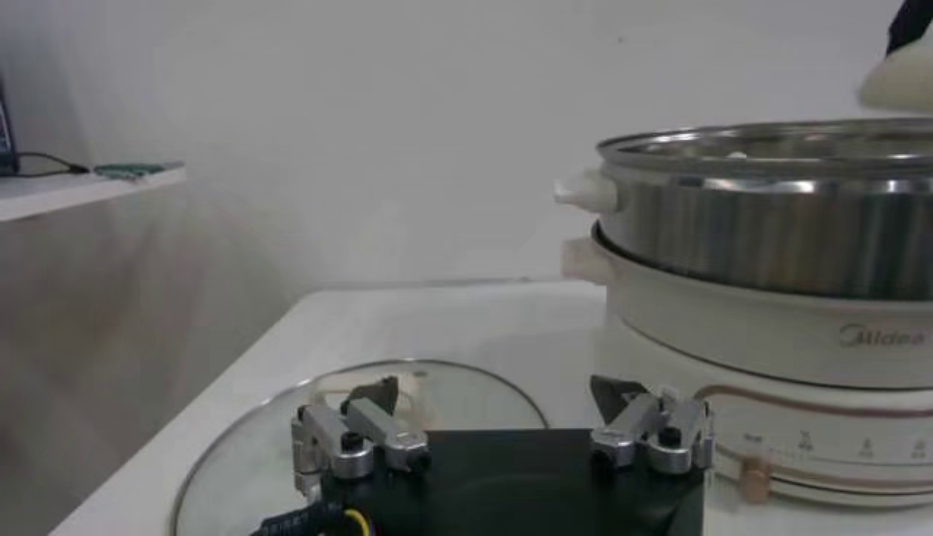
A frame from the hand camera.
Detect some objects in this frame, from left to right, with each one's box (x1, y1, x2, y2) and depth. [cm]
- white shelf: [0, 165, 187, 221], 41.7 cm
- glass pot lid: [171, 360, 548, 536], 36.9 cm
- white electric cooker: [555, 119, 933, 507], 26.1 cm
- stainless steel steamer pot: [563, 118, 933, 300], 24.0 cm

